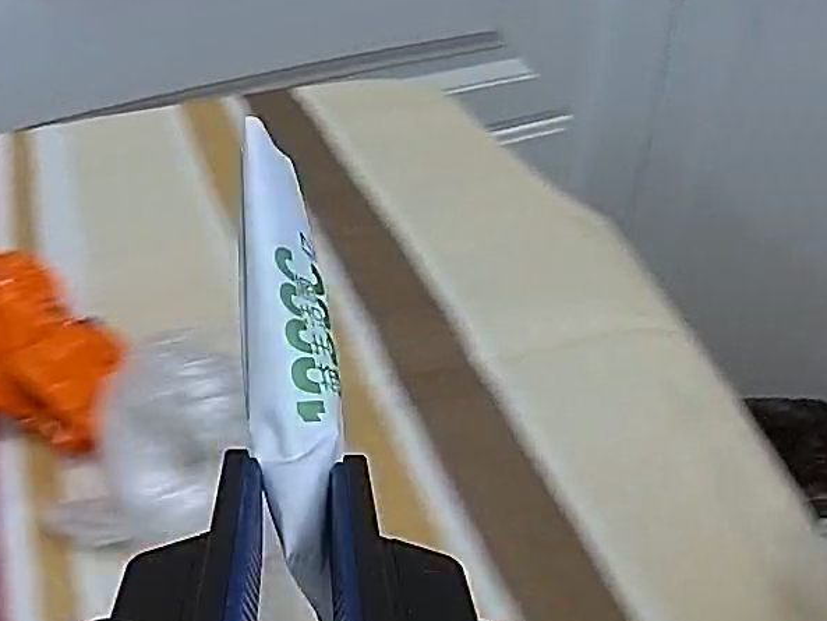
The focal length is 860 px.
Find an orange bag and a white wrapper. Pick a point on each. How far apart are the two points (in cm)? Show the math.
Orange bag: pixel (18, 355), depth ~ 23.6 cm
White wrapper: pixel (290, 334), depth ~ 13.5 cm
Difference across the image ~ 8.0 cm
Depth difference = 23.6 - 13.5 = 10.1 cm
Distance = sqrt(difference across the image**2 + depth difference**2) = sqrt(8.0**2 + 10.1**2) = 12.9 cm
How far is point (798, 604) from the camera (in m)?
0.199
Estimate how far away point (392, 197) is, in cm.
36.0
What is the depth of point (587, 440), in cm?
25.2
